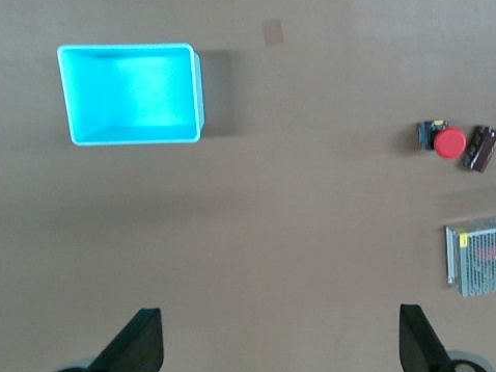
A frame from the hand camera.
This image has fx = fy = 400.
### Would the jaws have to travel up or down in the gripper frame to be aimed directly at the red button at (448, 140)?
Up

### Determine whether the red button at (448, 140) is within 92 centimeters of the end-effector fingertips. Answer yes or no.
Yes

